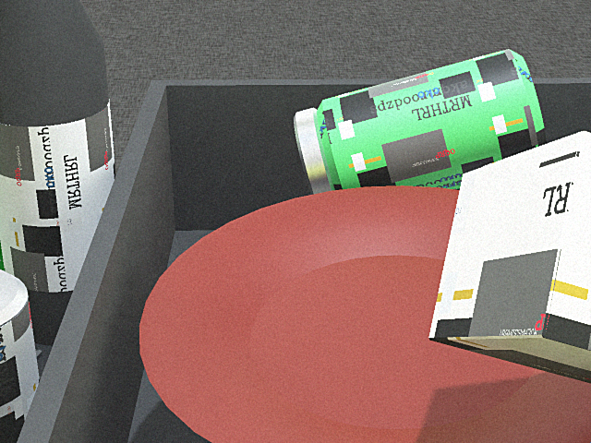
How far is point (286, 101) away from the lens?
0.779 metres

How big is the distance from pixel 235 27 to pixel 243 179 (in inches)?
141.14

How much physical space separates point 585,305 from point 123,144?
9.623ft

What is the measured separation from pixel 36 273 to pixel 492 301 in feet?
1.175

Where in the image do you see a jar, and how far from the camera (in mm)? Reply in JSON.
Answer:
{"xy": [422, 126], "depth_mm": 639}

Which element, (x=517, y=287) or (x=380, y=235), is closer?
(x=517, y=287)

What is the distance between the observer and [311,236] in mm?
606

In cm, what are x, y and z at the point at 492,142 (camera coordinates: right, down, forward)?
(11.7, -4.7, 63.8)

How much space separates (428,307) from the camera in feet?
1.810

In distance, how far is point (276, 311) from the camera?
556 mm

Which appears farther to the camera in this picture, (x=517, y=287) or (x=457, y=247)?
(x=457, y=247)

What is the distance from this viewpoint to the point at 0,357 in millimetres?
494

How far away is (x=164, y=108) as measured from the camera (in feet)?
2.512

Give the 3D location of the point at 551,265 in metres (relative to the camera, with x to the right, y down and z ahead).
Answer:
(0.085, 0.015, 0.358)

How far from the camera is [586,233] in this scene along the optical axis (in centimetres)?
36.0

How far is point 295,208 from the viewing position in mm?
621

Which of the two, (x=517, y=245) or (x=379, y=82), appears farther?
(x=379, y=82)

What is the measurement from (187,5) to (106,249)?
418.5 cm
